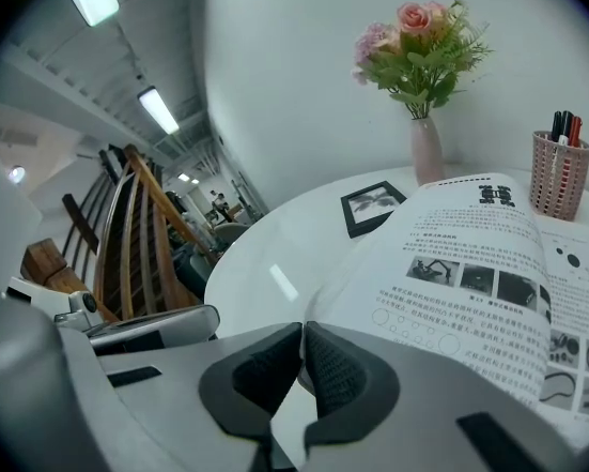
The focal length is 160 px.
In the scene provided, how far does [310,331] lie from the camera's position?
94 mm

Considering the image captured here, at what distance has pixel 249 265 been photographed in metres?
0.364

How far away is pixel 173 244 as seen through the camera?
78.35 inches

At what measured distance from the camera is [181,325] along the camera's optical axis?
3.53 inches

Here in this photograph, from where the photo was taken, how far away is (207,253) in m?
2.269

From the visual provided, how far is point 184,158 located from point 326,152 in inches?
160.57

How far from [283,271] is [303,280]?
0.054m

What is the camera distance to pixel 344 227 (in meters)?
0.290

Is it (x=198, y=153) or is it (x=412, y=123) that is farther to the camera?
(x=198, y=153)

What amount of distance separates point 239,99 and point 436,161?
1333 mm

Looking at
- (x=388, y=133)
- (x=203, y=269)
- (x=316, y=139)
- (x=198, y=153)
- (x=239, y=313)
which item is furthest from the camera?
(x=198, y=153)

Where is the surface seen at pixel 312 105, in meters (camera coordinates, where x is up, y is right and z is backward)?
(0.505, 0.064, -0.531)

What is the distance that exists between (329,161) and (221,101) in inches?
58.70

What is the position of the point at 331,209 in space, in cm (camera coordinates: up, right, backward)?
(6.5, 9.0, -38.2)

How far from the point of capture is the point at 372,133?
41.7 centimetres

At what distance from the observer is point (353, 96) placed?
383mm

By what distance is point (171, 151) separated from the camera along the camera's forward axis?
2.832 m

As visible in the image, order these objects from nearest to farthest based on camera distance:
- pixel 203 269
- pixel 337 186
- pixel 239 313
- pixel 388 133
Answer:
pixel 239 313 < pixel 388 133 < pixel 337 186 < pixel 203 269

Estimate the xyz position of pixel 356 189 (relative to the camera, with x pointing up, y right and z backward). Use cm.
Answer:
(12.3, 16.3, -40.5)

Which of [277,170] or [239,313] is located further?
[277,170]

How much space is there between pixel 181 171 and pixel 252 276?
4347 millimetres

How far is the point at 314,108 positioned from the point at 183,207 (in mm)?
3249

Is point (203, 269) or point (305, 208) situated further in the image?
point (203, 269)
